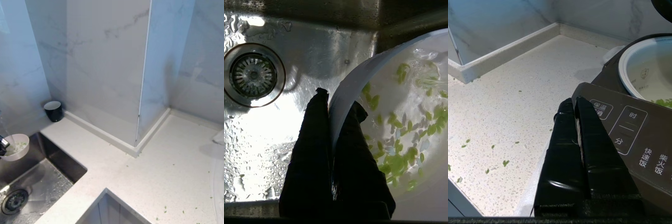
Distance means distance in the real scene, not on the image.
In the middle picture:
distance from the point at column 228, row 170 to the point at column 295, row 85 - 0.23 m
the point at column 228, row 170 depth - 0.39 m
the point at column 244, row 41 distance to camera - 0.35 m
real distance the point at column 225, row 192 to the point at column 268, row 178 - 0.09 m
